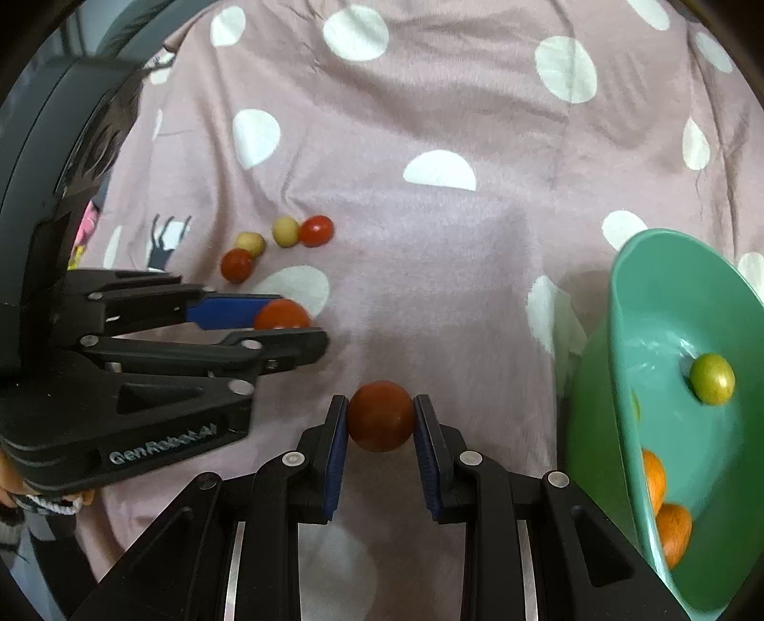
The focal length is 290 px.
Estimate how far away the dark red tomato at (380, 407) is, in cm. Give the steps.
Actual size ≈ 2.8 cm
Edges: (380, 380), (380, 451)
Apparent size = 451 − 380 = 71 px
Distance from the camera = focal length × actual size ÷ apparent size = 290 × 2.8 ÷ 71 = 11.4 cm
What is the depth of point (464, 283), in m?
0.180
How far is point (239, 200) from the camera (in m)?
0.252
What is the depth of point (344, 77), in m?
0.210
